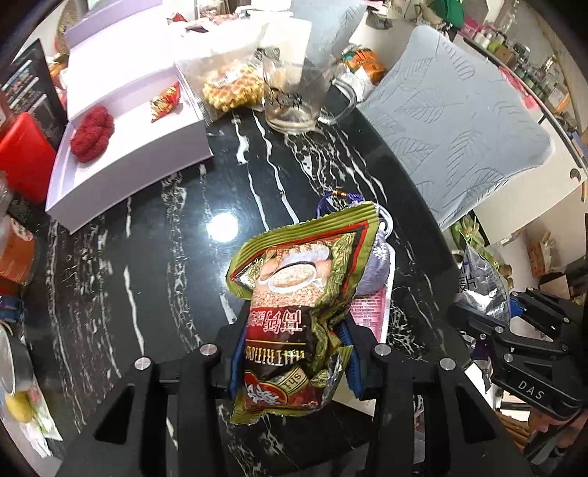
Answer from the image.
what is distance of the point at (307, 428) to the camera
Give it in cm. 15.4 centimetres.
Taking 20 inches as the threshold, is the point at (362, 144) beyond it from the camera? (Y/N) N.
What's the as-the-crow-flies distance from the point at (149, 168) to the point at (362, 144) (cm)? 27.9 centimetres.
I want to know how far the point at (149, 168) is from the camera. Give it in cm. 20.5 centimetres.
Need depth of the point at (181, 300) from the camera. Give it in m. 0.185 metres.
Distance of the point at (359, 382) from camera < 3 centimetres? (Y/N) N.
